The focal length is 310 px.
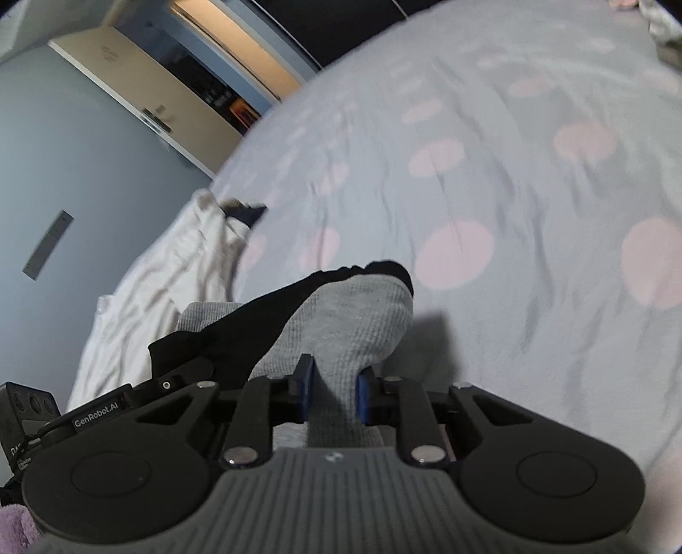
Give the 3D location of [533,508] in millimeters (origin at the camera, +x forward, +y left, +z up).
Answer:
(37, -34, -38)

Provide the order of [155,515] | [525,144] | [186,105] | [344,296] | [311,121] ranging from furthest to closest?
1. [186,105]
2. [311,121]
3. [525,144]
4. [344,296]
5. [155,515]

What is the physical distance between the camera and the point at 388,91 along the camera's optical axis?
0.557 m

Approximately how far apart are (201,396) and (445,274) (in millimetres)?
211

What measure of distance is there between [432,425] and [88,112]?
2.286 meters

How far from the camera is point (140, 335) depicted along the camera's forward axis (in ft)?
1.392

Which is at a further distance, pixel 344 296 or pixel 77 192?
pixel 77 192

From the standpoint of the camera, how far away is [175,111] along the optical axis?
6.010 ft

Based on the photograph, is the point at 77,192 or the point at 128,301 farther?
the point at 77,192

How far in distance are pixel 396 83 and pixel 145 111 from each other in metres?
1.844

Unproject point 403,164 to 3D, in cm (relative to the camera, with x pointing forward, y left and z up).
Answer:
(37.2, -8.3, 15.3)

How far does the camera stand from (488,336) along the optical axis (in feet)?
0.631

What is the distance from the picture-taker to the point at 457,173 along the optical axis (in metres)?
0.301

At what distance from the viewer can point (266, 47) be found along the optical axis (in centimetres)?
181.6

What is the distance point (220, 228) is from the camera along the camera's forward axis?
1.735 ft

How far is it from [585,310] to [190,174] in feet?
7.403

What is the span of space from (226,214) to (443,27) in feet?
2.573

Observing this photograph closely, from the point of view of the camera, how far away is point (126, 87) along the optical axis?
4.834ft

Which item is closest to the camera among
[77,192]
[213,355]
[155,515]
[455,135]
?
[155,515]

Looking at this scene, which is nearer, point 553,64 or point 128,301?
point 553,64

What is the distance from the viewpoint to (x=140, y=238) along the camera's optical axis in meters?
1.570

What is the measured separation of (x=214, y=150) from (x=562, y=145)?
7.549 ft

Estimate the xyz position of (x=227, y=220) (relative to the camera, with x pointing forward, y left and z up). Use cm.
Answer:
(59.6, 21.5, 13.2)
